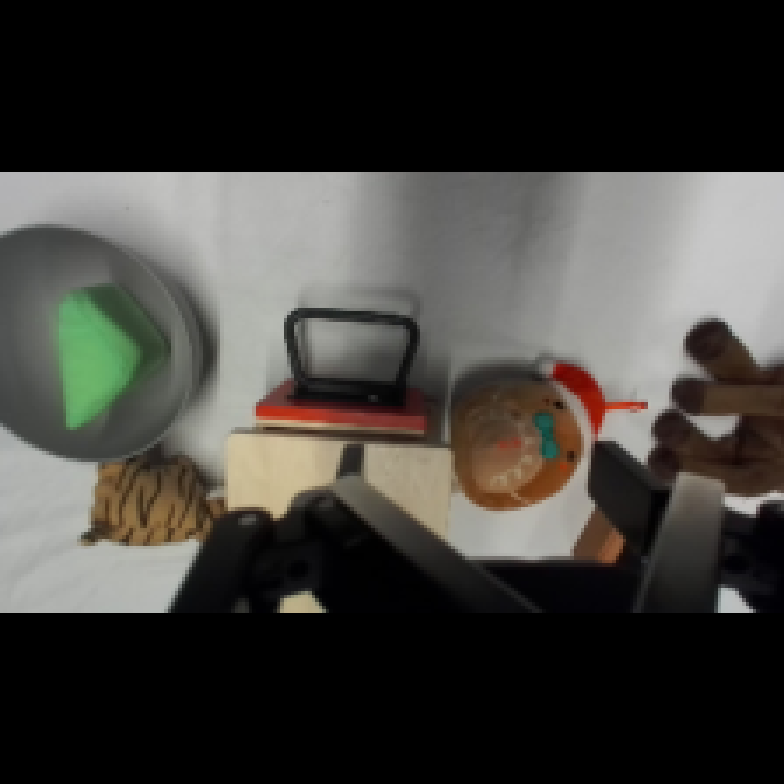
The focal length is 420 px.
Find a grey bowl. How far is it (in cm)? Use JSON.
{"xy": [166, 281], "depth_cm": 31.5}
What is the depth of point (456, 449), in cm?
34.1
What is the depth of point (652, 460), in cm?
39.9
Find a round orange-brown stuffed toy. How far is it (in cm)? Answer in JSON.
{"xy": [516, 439], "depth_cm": 31.7}
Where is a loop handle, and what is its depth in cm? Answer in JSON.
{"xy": [351, 358], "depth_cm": 37.7}
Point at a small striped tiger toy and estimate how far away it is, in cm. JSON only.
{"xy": [148, 498], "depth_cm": 33.9}
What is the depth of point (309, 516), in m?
0.11
